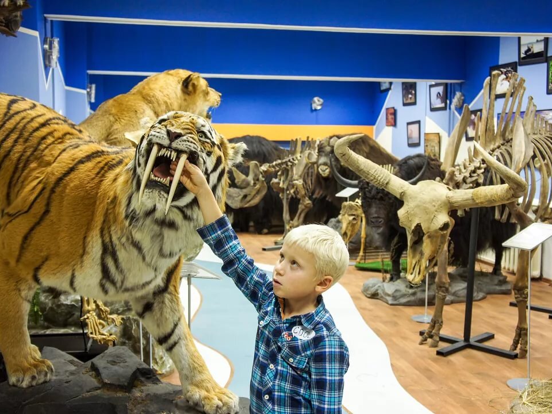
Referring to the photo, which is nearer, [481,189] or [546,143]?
[481,189]

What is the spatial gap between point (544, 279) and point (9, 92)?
5911mm

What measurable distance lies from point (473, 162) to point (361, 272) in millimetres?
2886

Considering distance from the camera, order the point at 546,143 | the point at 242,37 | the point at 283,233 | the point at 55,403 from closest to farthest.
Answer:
the point at 55,403, the point at 546,143, the point at 242,37, the point at 283,233

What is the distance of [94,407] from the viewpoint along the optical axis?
2.33 m

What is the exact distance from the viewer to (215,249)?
1.91 meters

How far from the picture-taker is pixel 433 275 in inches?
241

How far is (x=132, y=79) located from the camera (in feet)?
27.8

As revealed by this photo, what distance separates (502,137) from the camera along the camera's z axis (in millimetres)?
5103

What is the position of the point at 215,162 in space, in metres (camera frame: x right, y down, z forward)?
(-0.20, -0.15, 1.96)

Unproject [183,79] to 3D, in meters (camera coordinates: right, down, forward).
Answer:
(-0.60, -0.83, 3.82)

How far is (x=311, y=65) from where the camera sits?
655 cm

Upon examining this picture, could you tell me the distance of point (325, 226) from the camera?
64.8 inches

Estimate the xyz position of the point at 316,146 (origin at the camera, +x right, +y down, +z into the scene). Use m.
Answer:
(0.62, -0.92, 9.03)

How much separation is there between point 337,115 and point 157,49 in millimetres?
4052

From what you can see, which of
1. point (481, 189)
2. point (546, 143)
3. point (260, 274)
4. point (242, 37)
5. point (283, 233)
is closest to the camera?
point (260, 274)

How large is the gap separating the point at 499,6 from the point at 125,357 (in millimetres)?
4415

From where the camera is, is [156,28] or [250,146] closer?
[156,28]

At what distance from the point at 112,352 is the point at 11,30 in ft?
8.34

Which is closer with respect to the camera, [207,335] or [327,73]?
[207,335]

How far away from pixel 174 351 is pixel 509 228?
5.10 m

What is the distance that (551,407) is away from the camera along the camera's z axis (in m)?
3.11

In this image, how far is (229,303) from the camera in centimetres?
555
